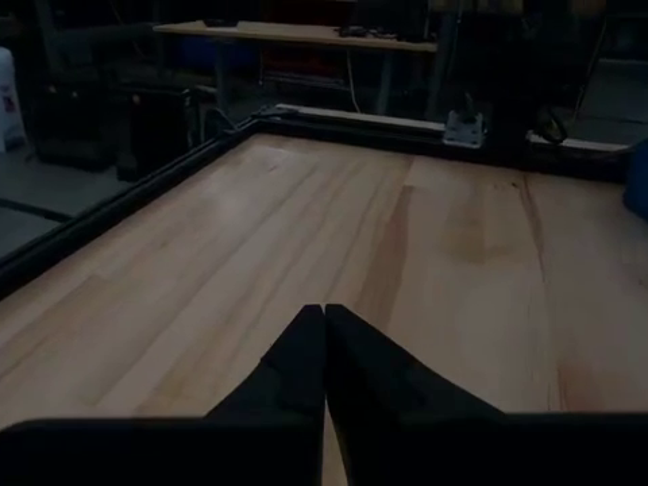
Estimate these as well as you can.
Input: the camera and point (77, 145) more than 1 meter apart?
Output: Yes
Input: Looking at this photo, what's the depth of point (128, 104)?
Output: 2.29 meters
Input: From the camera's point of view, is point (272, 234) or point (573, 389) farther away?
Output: Point (272, 234)
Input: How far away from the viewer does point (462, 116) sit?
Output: 0.67 meters
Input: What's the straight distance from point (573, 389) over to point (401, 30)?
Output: 2.70 meters
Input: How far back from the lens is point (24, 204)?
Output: 2.16 meters
